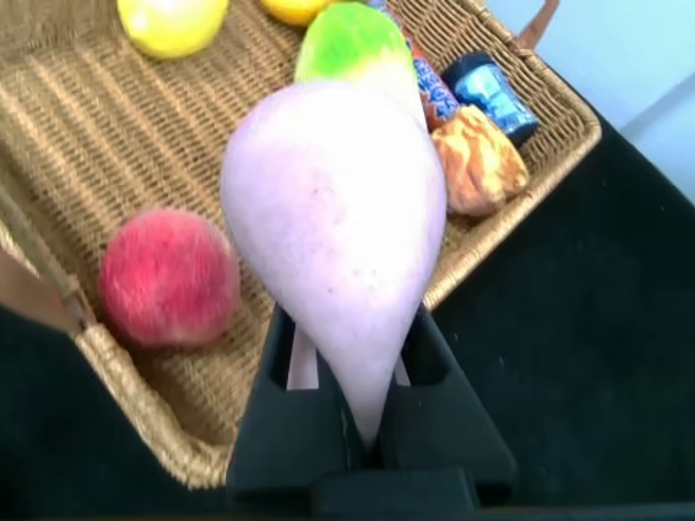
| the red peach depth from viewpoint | 19.8 centimeters |
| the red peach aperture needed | 6.2 centimeters |
